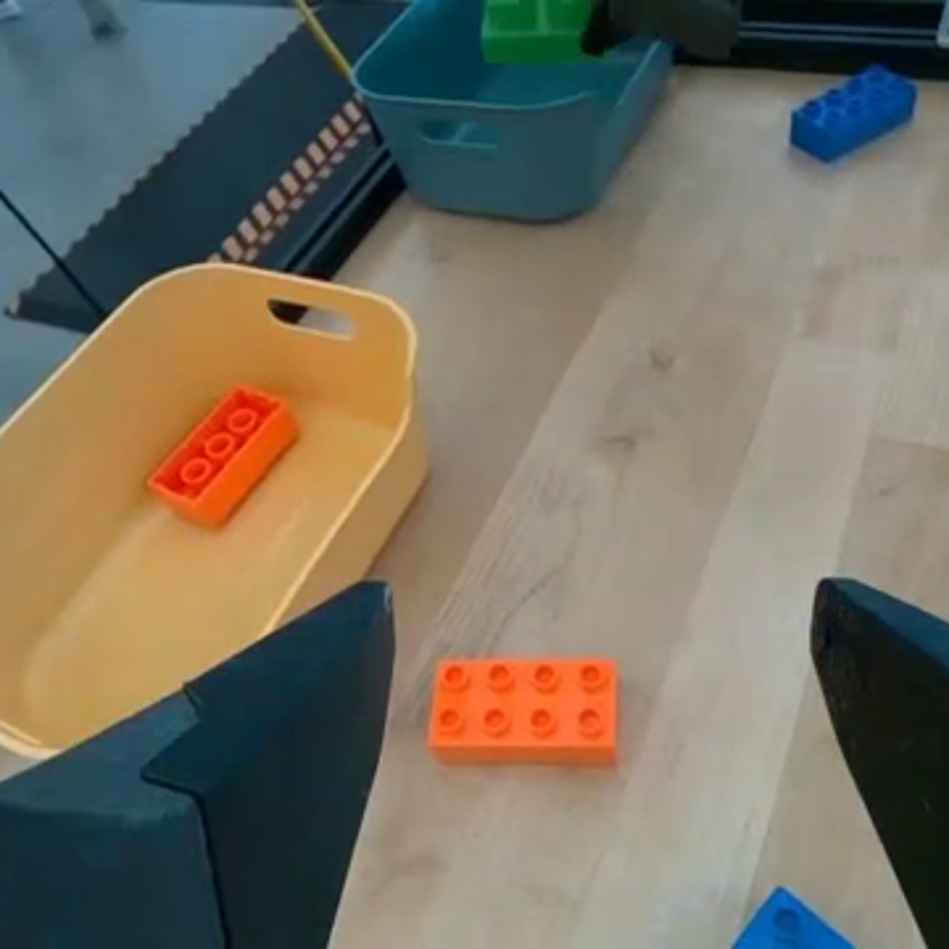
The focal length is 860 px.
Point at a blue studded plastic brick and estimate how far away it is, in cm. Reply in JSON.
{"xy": [868, 106], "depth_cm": 46.7}
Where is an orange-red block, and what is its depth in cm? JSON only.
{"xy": [523, 710], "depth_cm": 29.2}
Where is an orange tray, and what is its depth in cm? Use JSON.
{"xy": [48, 602], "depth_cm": 35.6}
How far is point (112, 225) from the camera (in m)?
2.066
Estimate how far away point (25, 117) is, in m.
2.527
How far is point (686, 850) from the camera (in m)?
0.271
